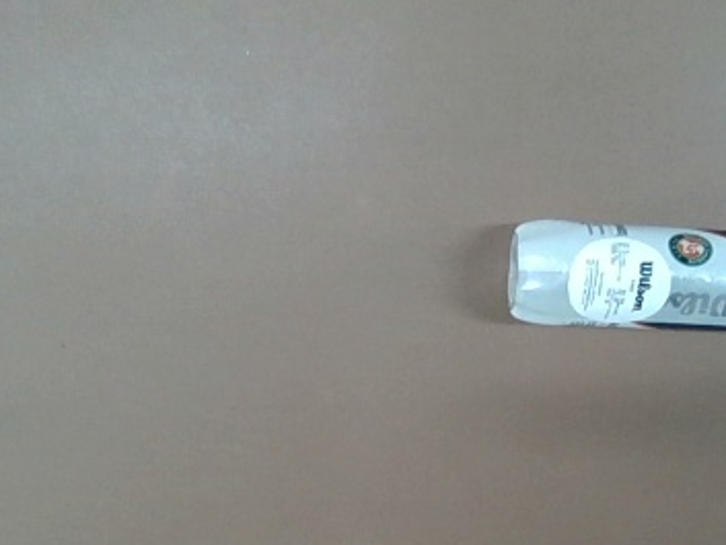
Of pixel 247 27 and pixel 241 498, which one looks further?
pixel 241 498

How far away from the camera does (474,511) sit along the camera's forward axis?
25.06 inches

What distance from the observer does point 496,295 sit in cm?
61.6

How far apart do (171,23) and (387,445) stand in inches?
14.20

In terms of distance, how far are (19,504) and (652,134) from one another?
591 mm

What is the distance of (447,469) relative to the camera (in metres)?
0.635

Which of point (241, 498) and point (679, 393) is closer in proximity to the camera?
point (679, 393)

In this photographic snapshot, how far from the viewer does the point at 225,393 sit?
644 mm

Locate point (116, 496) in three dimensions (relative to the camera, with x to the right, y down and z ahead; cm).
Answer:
(-20.4, 18.7, 66.2)

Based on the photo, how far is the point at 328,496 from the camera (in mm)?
646

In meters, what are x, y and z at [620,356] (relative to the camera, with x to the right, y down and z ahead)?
(0.203, 0.066, 0.613)

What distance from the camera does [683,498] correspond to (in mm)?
620

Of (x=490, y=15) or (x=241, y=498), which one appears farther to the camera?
(x=241, y=498)

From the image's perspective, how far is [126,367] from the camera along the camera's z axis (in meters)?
0.648

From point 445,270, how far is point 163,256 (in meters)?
0.219

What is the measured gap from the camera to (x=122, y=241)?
637 mm

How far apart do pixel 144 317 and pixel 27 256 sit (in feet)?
0.336

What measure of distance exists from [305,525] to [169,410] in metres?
0.146

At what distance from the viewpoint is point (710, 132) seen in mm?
589

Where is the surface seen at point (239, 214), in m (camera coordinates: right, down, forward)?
(-0.094, -0.043, 0.627)

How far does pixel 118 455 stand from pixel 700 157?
51.7 cm
